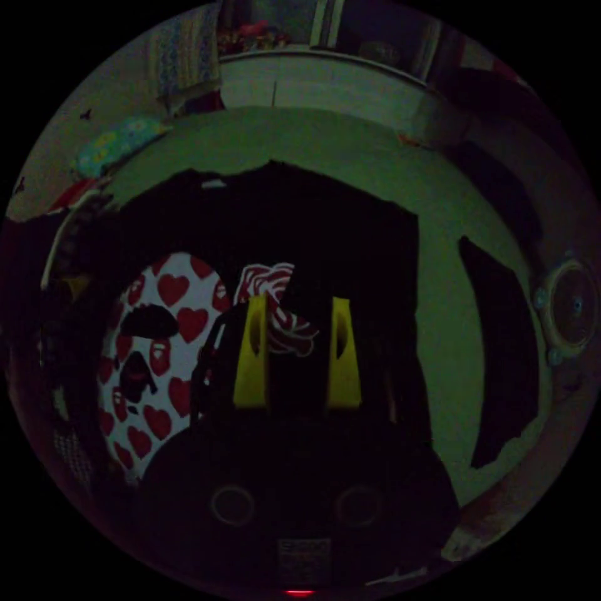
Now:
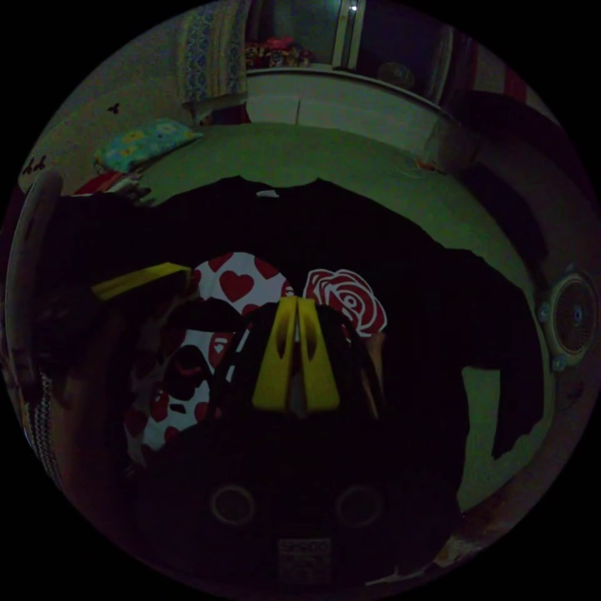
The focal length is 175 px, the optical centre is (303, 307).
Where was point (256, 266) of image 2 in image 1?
[192, 266]
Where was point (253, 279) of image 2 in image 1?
[189, 280]
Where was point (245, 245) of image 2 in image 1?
[185, 244]
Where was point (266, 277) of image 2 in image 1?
[201, 277]
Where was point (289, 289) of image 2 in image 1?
[221, 288]
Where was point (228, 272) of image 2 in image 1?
[165, 275]
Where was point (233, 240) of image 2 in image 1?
[175, 240]
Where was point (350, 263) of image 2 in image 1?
[293, 254]
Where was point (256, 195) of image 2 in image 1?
[202, 187]
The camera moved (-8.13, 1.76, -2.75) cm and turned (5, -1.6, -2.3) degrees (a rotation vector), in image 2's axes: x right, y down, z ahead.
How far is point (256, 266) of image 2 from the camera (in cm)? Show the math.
Match in image 1: (192, 266)
Lens distortion: too large to triangulate
Depth ≈ 26.0 cm
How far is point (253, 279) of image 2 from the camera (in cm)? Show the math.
Match in image 1: (189, 280)
Lens distortion: too large to triangulate
Depth ≈ 25.0 cm
